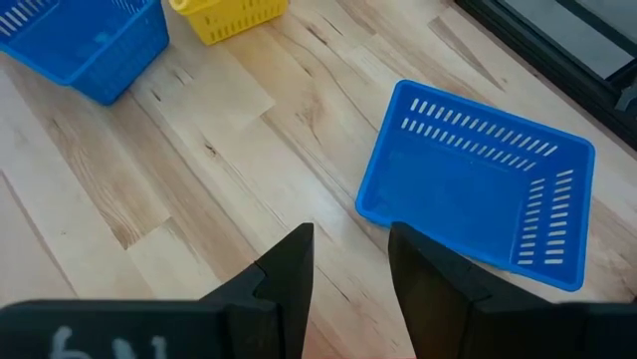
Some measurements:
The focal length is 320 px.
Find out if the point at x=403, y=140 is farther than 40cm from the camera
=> No.
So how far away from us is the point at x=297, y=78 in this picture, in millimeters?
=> 314mm.
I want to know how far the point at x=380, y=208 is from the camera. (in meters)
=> 0.27m.
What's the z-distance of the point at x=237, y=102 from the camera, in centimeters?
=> 30cm.
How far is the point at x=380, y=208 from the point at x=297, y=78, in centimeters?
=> 15cm.
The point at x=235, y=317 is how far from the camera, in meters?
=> 0.04m.
